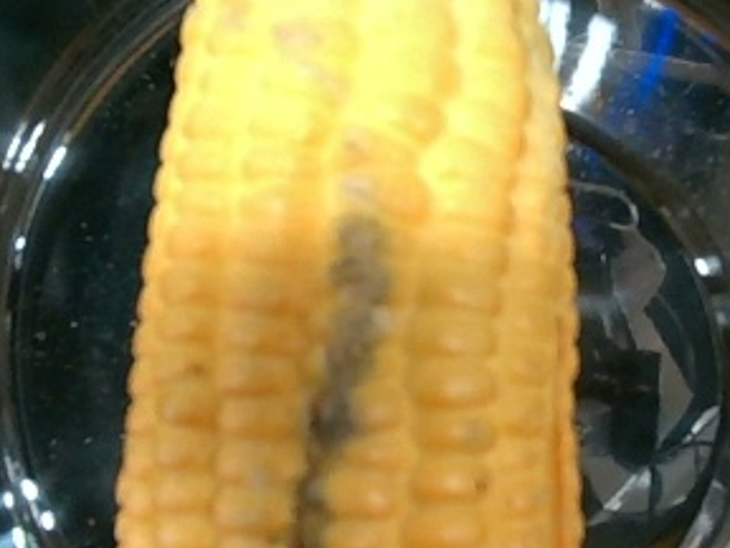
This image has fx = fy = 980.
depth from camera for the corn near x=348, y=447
Close to 3.4 inches.
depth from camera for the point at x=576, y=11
Close to 8.2 inches.
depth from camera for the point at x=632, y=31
Close to 8.1 inches.
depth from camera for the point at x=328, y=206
Close to 3.5 inches.
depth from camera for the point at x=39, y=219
Close to 8.3 inches.
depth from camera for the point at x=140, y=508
Close to 3.6 inches.
